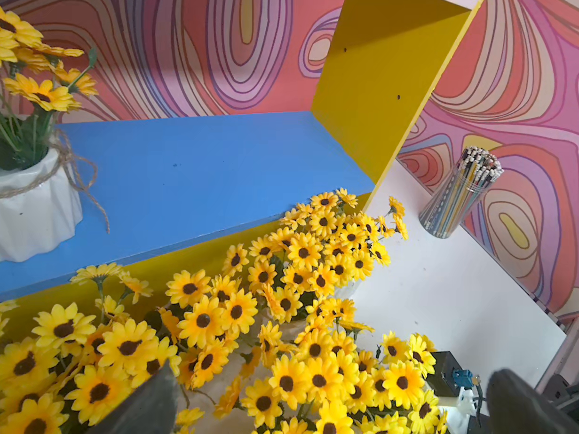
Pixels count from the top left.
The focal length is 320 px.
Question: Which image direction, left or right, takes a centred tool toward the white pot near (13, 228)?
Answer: left

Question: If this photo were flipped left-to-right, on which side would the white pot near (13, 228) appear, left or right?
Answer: right

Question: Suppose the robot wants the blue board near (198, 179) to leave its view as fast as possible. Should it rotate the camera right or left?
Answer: right

